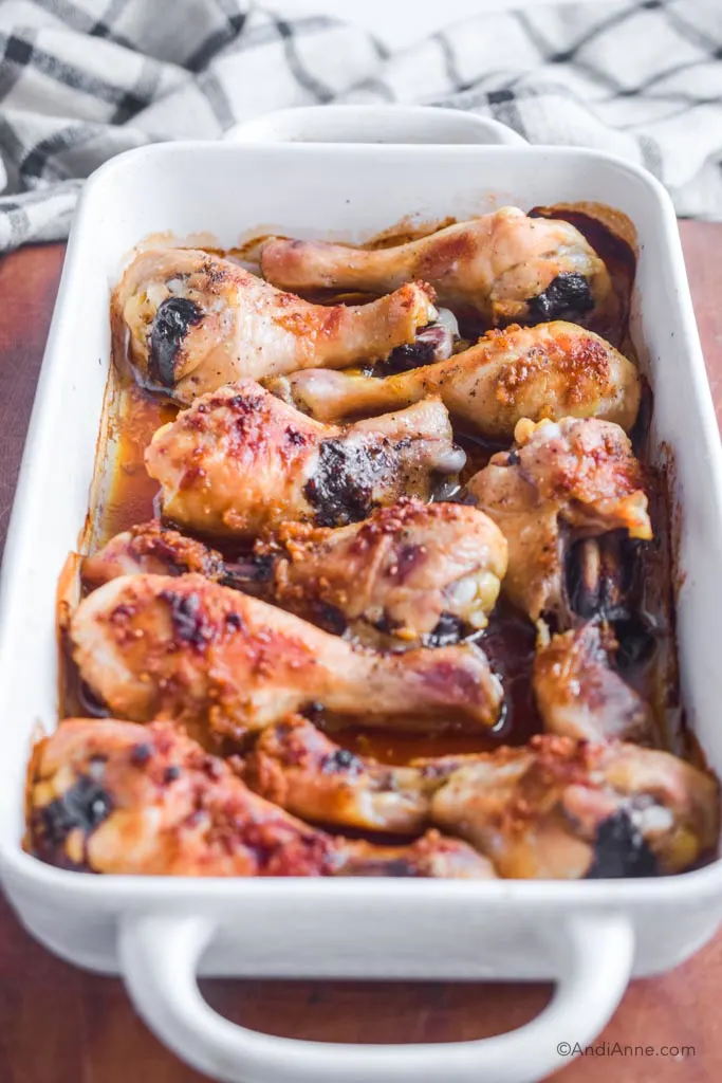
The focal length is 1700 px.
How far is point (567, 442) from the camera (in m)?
0.549
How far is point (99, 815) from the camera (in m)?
0.462
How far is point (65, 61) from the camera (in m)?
0.744
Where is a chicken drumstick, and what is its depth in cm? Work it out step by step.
Position in the image: (189, 815)
Endpoints: (31, 779), (492, 874)
Size in pixels = sqrt((492 - 31)**2 + (874 - 779)**2) = 471 px
Actual size ~ 12.8 cm
Depth = focal length * actual size / size in pixels = 1700 * 12.8 / 471 = 46.2 cm
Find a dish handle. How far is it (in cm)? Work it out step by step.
Position in the image: (372, 127)
Endpoints: (229, 129), (524, 140)
Size in pixels = sqrt((524 - 229)**2 + (140 - 129)**2) = 295 px
Actual size ~ 11.4 cm
Depth = focal length * actual size / size in pixels = 1700 * 11.4 / 295 = 65.7 cm
